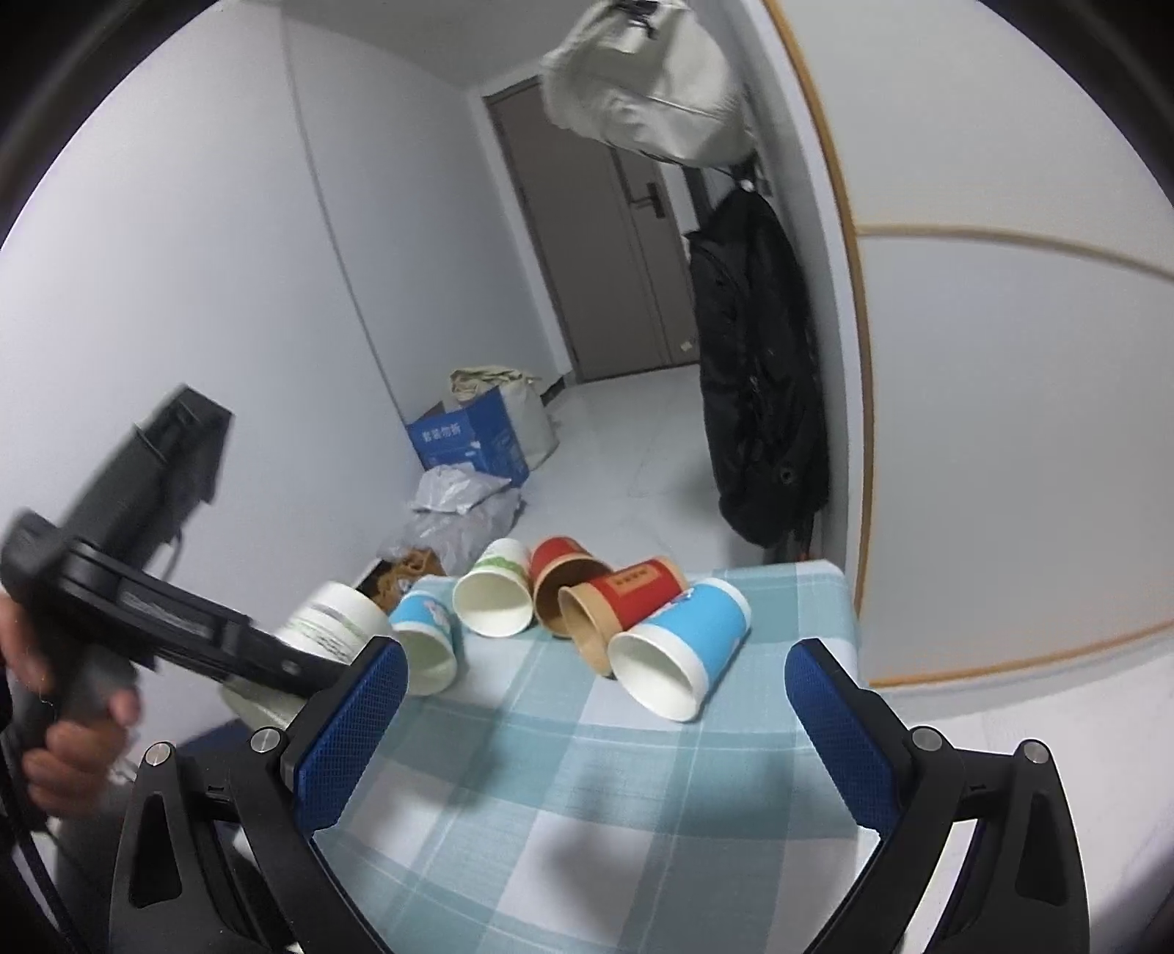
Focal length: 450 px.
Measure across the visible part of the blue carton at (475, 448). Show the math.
Physical span ≈ 35.3 cm
Opposite edges: (425, 468), (515, 434)
Span in the image = √((515 − 425)² + (468 − 434)²) = 96 px
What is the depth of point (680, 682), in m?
0.282
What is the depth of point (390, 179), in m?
1.366
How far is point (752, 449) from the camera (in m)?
0.532
